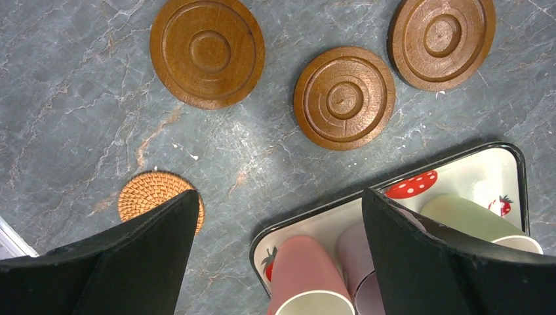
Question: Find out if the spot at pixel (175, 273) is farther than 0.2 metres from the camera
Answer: no

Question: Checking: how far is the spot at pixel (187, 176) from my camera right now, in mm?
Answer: The depth is 324 millimetres.

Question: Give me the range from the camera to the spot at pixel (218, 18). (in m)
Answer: Maybe 0.264 metres.

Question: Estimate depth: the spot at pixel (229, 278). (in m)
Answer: I'd estimate 0.379 metres.

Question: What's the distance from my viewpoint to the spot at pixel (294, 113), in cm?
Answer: Roughly 30.8 centimetres from the viewpoint.

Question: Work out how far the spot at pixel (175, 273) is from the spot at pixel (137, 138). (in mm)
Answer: I'd say 230 millimetres.

